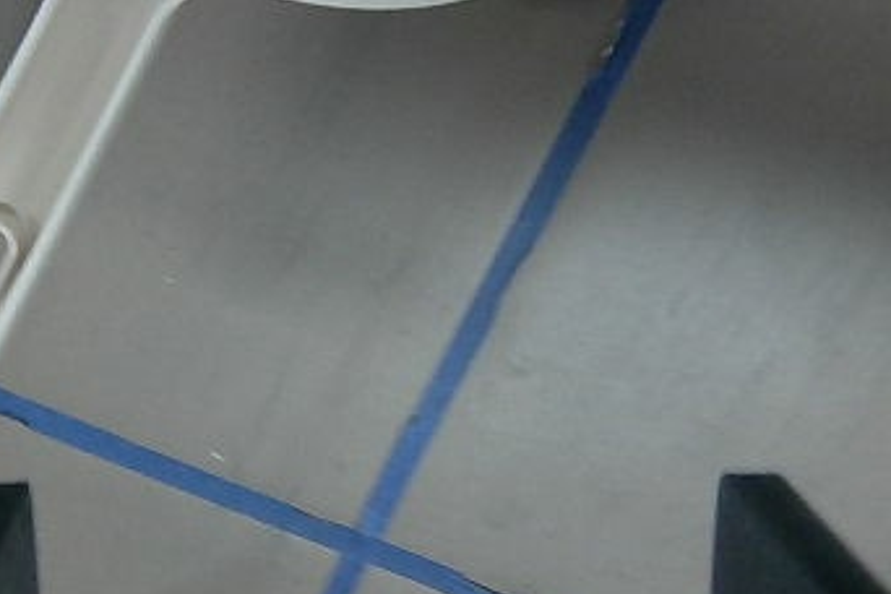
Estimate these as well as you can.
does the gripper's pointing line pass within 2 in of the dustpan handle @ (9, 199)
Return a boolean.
False

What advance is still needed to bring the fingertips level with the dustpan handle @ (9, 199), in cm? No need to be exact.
15 cm.

